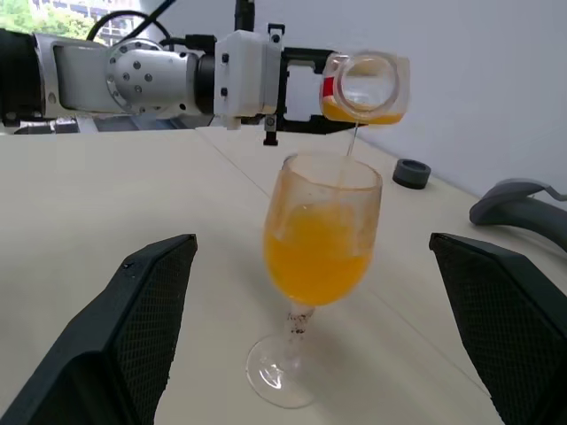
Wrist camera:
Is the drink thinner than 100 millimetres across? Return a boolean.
true
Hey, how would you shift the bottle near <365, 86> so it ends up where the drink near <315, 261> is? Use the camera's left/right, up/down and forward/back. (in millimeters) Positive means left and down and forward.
(+33, +107, -20)
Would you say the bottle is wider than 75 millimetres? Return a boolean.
false
